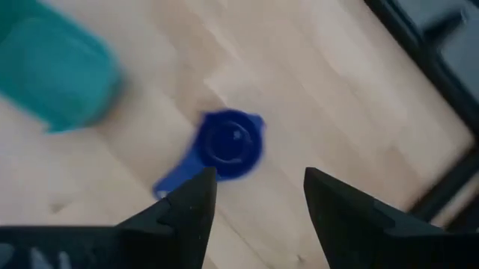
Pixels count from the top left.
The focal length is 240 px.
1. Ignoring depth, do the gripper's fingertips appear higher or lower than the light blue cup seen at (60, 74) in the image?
lower
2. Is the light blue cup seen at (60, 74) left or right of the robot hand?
left
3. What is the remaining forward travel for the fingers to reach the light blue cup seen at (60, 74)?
around 189 mm
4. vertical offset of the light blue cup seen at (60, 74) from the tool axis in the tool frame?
23 mm up
